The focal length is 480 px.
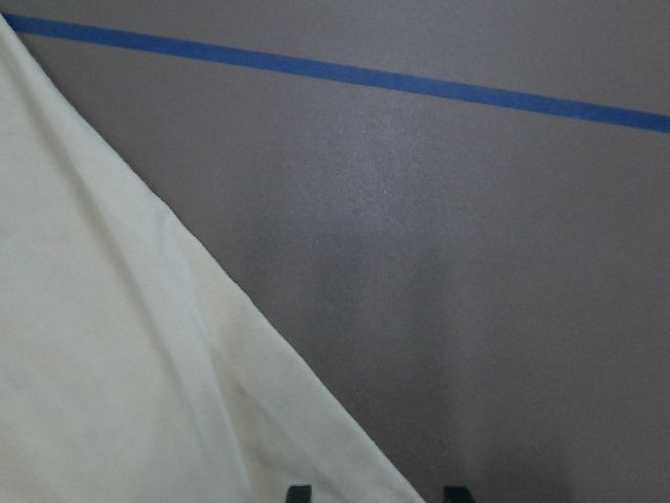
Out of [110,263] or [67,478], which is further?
[110,263]

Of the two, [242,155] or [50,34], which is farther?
[50,34]

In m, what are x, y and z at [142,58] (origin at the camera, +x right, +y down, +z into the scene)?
(-0.091, -0.090, 0.228)

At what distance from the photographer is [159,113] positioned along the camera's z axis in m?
0.22

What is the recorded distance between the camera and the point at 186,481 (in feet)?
0.52

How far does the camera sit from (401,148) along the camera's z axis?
0.21 meters

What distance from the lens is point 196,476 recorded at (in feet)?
0.52

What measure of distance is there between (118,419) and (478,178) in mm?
168

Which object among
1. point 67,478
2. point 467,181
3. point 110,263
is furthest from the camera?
point 467,181

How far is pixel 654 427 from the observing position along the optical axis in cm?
17.2

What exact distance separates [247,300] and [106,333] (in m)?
0.05

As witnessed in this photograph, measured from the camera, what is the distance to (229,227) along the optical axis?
0.642ft

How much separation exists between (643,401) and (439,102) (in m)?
0.15

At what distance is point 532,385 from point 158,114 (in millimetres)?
190

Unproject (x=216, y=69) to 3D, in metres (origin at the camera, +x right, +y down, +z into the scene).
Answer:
(-0.056, -0.084, 0.227)

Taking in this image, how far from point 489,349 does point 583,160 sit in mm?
99

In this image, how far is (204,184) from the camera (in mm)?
203

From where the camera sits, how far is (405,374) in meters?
0.17

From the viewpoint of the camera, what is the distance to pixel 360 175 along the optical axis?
20.7 centimetres

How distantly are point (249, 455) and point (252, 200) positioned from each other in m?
0.10

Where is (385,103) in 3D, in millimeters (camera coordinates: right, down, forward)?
(23, -68, 223)

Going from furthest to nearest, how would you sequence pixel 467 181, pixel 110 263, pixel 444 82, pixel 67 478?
pixel 444 82
pixel 467 181
pixel 110 263
pixel 67 478

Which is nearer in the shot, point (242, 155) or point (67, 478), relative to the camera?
point (67, 478)
